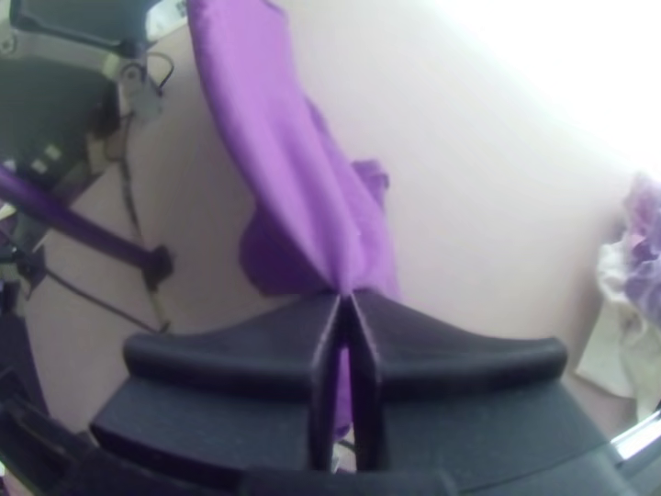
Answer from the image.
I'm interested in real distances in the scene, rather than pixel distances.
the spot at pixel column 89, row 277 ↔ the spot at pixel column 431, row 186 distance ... 54.4 centimetres
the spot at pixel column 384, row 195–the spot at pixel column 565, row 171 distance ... 26.3 centimetres
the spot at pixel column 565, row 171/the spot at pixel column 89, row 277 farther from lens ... The spot at pixel column 89, row 277
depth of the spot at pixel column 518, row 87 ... 38.8 centimetres
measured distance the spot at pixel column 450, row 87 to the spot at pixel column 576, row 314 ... 36.6 centimetres
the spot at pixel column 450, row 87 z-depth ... 40.6 centimetres
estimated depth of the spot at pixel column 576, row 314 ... 28.3 centimetres
